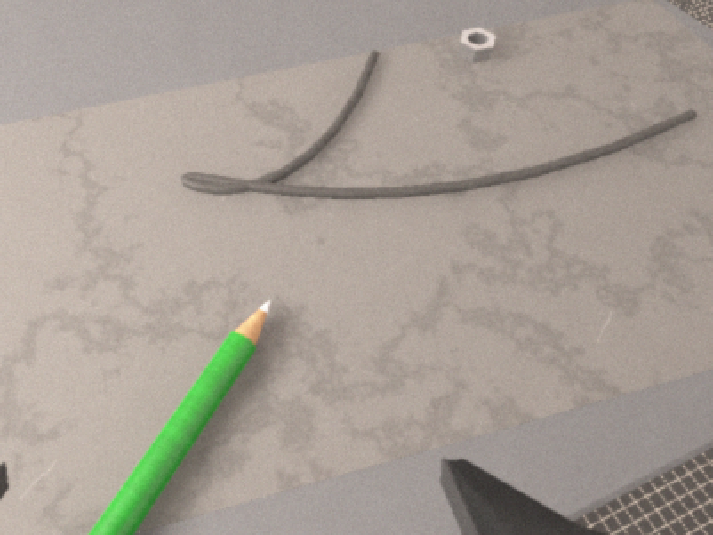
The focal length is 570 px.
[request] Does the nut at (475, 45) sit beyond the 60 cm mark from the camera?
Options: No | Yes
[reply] No
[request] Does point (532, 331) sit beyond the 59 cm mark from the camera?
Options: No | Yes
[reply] No
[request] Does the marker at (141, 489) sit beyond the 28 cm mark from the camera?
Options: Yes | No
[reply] No
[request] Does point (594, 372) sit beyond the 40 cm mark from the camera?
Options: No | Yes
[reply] No
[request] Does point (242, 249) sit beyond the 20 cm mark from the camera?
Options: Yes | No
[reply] Yes
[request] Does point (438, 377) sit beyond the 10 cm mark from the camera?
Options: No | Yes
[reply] Yes
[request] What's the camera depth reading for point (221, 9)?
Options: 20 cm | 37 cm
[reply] 37 cm
